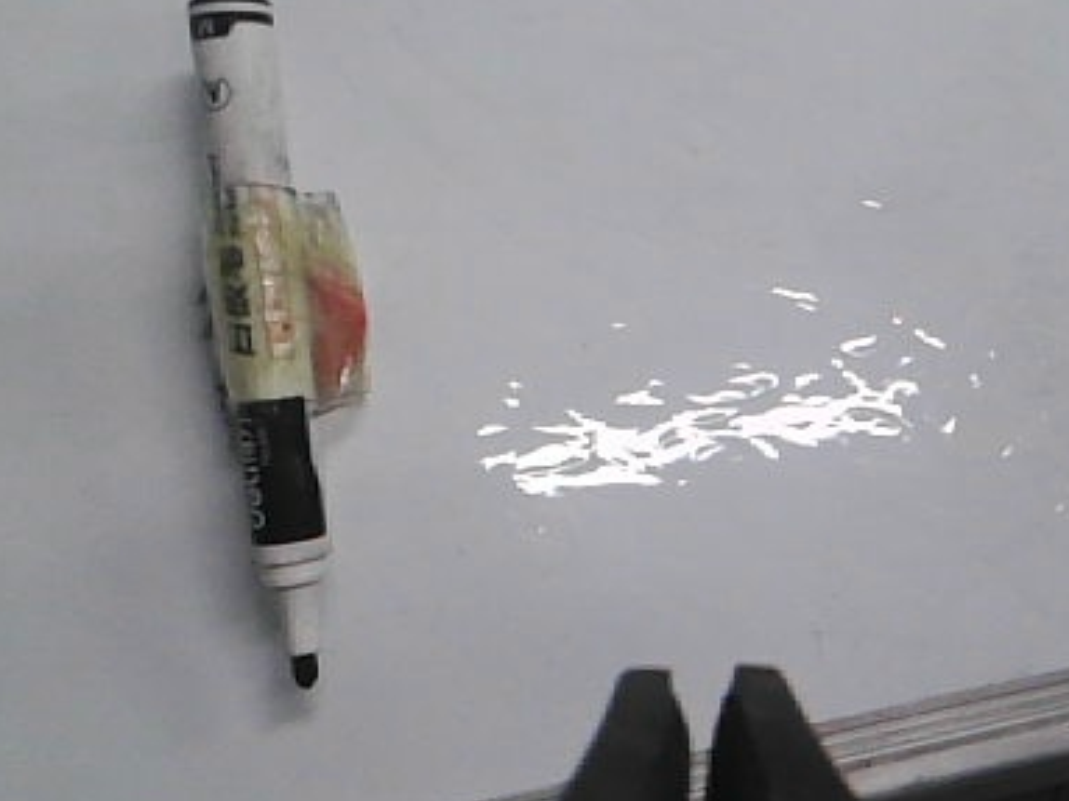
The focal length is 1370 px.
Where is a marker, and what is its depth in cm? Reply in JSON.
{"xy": [255, 266], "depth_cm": 25.4}
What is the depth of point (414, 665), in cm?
28.7
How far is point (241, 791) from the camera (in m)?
0.279
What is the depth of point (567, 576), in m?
0.294
